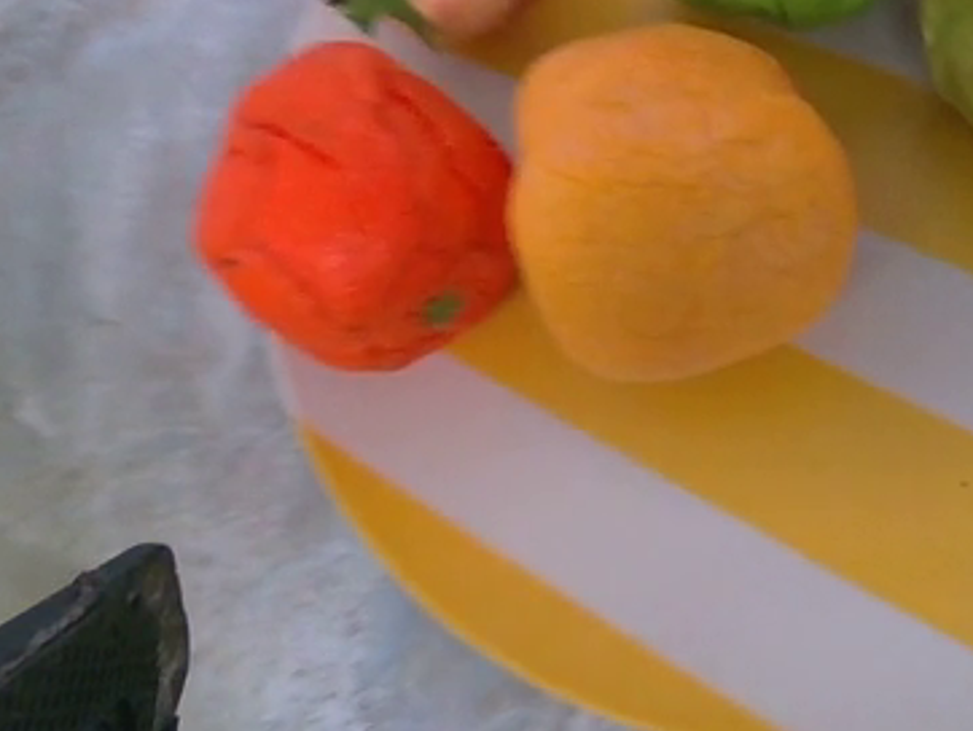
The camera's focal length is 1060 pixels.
Suppose the left side of the image were blacked out. Would the orange fruit at [684, 221] be hidden?
Answer:
no
If the camera pans left, will the orange fruit at [684, 221] drift toward the middle of the frame?
Answer:
no
